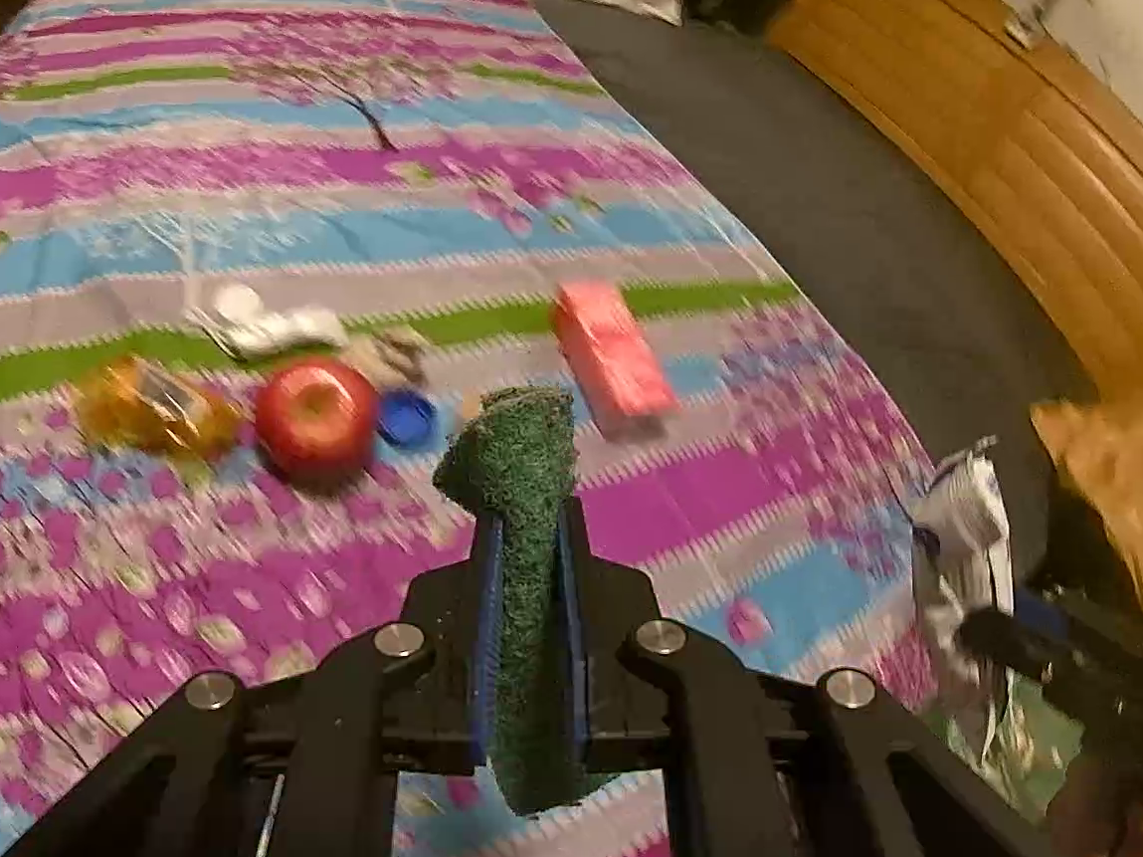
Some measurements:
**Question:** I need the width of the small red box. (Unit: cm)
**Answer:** around 6.6 cm

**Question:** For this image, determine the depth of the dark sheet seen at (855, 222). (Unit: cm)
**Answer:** around 92.1 cm

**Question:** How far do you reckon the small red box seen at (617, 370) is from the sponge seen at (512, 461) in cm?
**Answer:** around 35.8 cm

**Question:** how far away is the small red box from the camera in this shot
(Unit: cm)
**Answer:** around 46.6 cm

